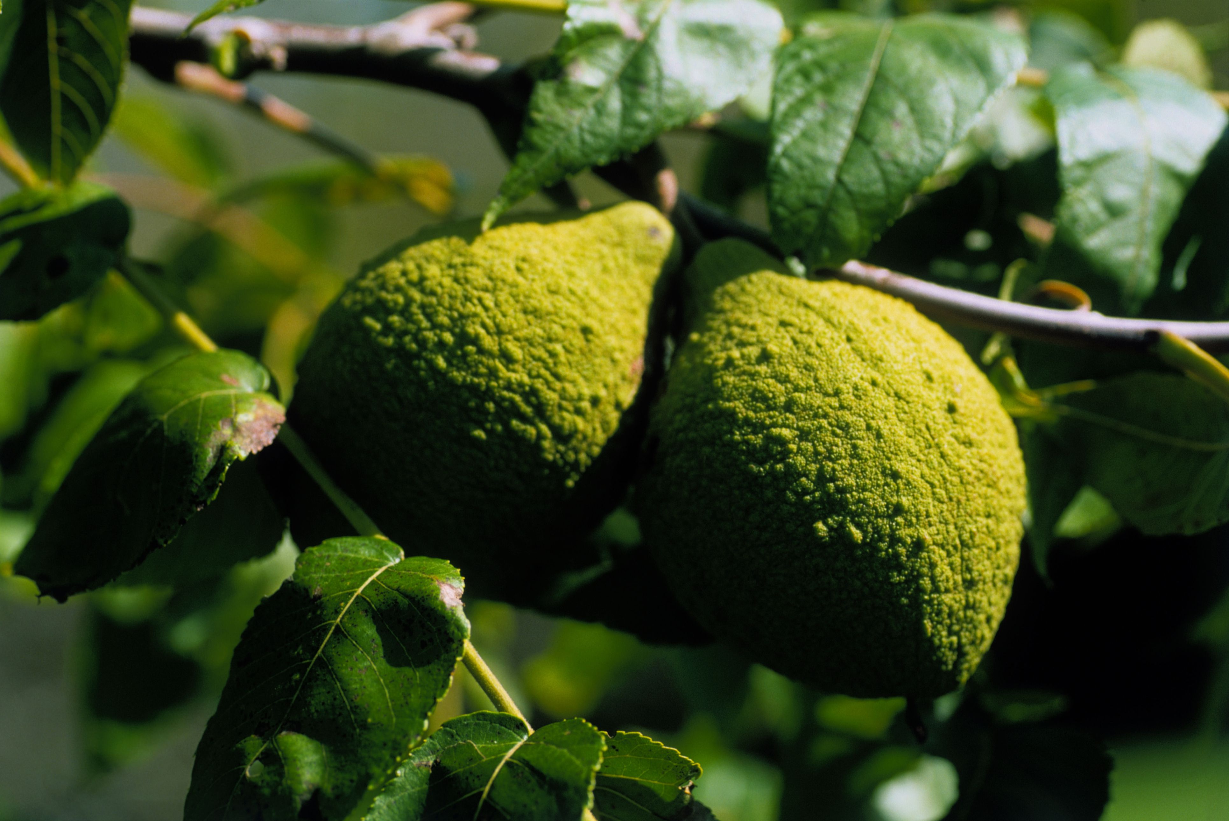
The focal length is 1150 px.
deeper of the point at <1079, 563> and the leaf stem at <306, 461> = point at <1079, 563>
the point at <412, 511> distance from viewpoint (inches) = 6
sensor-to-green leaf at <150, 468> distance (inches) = 5
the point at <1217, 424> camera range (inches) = 6
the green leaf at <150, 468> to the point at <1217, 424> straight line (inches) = 5
